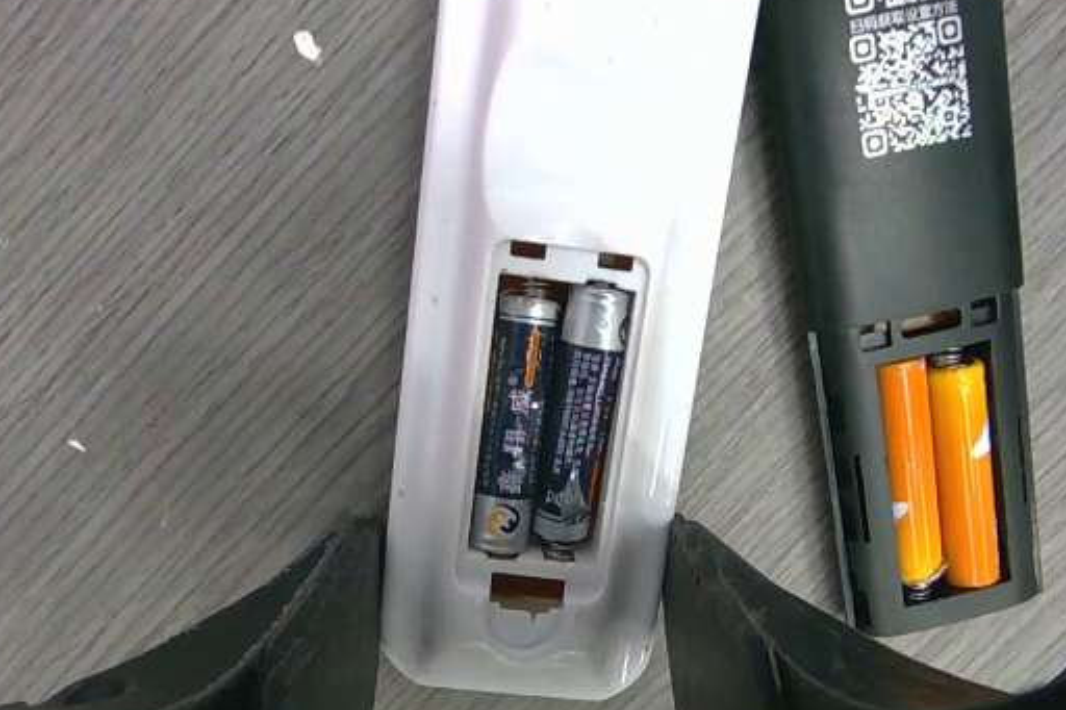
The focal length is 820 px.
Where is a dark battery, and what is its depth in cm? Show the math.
Pixel: (590, 361)
Endpoints: (556, 559), (603, 286)
Apparent size = sqrt((603 - 556)**2 + (559 - 286)**2) = 277 px
Physical size ~ 4.6 cm
Distance from the camera = focal length * physical size / apparent size = 820 * 4.6 / 277 = 13.6 cm
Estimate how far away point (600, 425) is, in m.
0.131
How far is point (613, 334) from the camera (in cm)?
12.8
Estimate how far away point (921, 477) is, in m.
0.146
